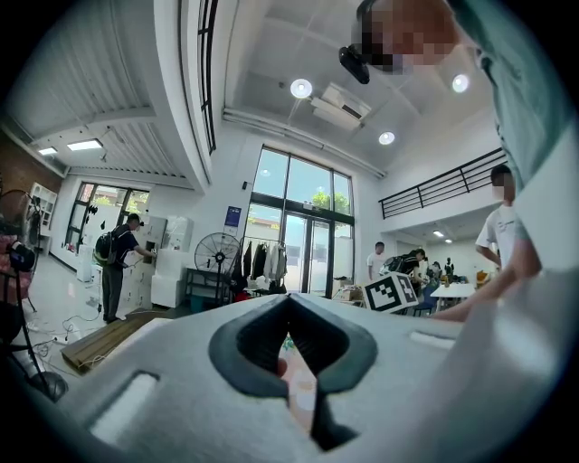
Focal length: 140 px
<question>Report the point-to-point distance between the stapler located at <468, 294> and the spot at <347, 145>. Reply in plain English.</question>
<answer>I don't see any stapler in this image.</answer>
